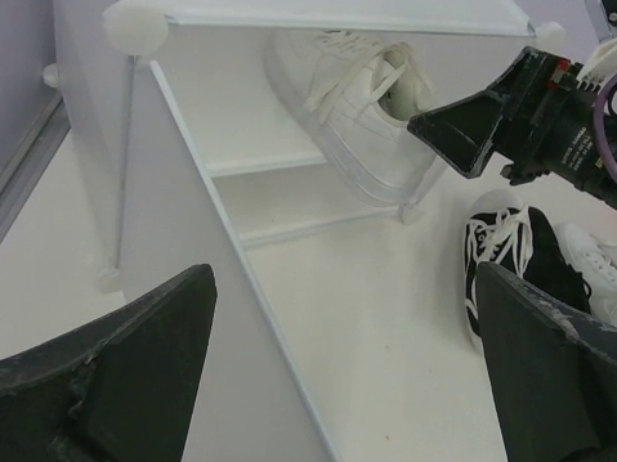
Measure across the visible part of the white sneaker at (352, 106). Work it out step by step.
Physical size ≈ 12.5 cm
Edges: (312, 138), (414, 59)
Size in the image = √((414 - 312)² + (138 - 59)²) = 129 px
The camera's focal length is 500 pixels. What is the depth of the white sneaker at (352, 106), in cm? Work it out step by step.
Depth = focal length × physical size / size in the image = 500 × 12.5 / 129 = 48.4 cm
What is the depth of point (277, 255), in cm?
61.9
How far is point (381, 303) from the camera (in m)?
0.639
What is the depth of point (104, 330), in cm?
9.5
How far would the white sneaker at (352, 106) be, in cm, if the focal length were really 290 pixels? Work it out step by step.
Depth = focal length × physical size / size in the image = 290 × 12.5 / 129 = 28.1 cm
